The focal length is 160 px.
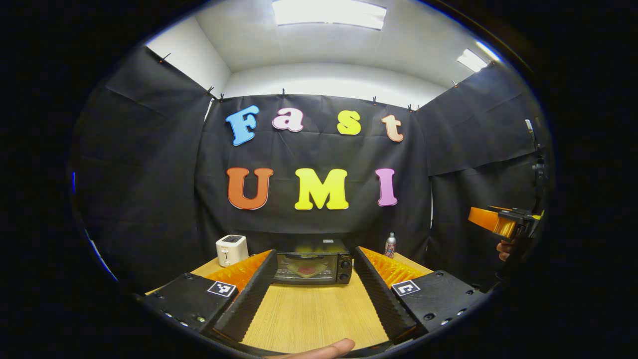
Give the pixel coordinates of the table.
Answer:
(313, 314)

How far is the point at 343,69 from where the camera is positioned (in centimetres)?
145.4

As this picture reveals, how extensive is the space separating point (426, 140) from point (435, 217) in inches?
26.45

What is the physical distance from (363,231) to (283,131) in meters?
0.92

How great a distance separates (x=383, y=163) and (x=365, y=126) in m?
0.35

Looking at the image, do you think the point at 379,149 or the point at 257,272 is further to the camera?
the point at 379,149

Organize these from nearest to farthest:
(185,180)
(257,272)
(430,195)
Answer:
(257,272) < (185,180) < (430,195)

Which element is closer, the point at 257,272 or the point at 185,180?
the point at 257,272

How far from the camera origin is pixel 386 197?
3.259ft

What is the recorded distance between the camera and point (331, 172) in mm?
1009

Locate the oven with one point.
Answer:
(313,268)

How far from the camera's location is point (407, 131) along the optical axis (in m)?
1.05

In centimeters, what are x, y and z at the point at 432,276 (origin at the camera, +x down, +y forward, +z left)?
(6.6, 6.1, -7.2)

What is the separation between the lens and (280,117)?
104.3cm

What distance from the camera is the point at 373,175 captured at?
3.373ft

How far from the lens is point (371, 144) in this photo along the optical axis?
1.07 meters

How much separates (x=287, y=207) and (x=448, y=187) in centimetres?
111.5

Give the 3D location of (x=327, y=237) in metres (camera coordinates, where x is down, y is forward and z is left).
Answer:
(0.379, 0.917, -0.064)

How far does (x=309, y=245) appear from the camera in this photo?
2.038 ft
